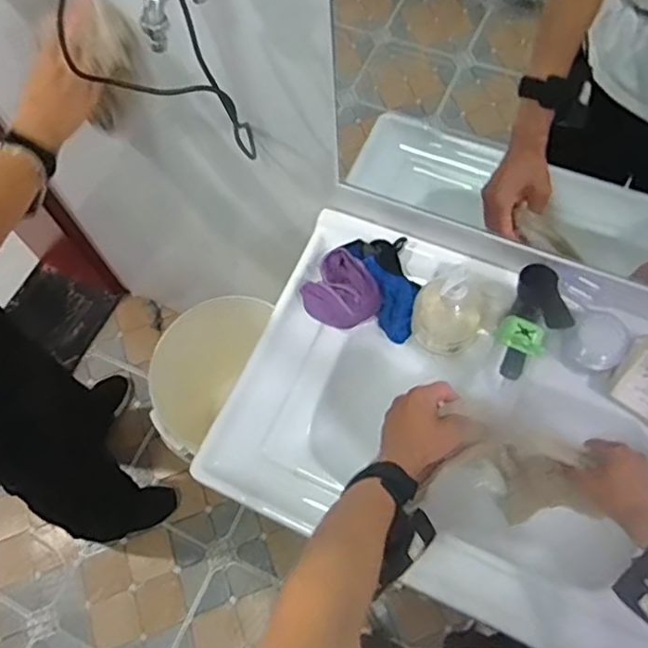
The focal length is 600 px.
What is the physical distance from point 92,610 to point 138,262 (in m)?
0.83

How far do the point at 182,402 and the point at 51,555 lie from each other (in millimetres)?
598

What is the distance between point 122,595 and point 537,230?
3.974 ft

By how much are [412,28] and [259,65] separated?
1813mm

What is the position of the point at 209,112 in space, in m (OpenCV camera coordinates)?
(-0.149, -0.277, 0.774)

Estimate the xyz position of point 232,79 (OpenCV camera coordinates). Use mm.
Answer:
(-109, -290, 700)

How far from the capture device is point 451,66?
213.0cm

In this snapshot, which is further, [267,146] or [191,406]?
[191,406]

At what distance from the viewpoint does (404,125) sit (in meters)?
0.92

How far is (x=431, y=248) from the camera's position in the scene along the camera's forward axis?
2.660 ft

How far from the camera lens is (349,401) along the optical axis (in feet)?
2.65

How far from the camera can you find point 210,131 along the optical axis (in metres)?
0.80

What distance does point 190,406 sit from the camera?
1.15 m

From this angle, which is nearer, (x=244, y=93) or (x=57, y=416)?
(x=244, y=93)

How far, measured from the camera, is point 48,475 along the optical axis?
3.819 ft

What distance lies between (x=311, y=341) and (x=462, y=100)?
151.3 cm

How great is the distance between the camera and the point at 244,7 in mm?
593

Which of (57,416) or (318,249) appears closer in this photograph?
(318,249)

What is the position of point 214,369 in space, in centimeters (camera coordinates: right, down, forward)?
(-21.1, 8.5, 116.1)

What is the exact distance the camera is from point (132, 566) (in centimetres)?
141.3

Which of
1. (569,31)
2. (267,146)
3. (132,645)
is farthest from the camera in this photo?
(132,645)

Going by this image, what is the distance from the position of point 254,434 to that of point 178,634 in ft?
2.81

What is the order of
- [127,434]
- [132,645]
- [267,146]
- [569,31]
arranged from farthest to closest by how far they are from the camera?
[127,434] > [132,645] > [267,146] > [569,31]
